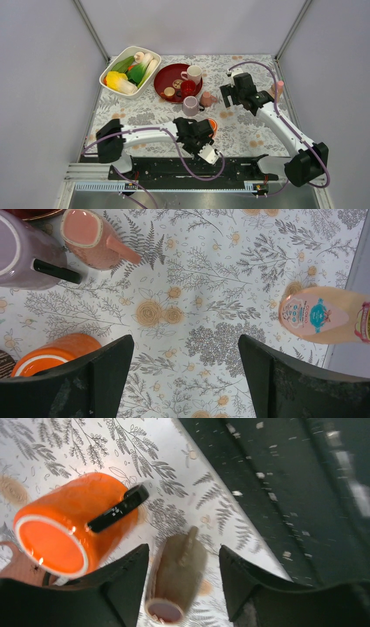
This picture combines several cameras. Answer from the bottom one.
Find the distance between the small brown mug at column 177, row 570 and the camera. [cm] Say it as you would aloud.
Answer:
Nineteen centimetres
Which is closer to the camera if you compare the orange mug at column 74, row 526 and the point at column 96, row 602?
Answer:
The point at column 96, row 602
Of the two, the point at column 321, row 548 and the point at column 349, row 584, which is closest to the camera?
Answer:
The point at column 349, row 584
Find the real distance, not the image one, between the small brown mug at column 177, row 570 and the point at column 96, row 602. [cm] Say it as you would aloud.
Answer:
Thirteen centimetres
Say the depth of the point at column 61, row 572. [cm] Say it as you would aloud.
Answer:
Eighteen centimetres
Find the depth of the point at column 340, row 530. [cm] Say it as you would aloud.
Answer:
Nineteen centimetres
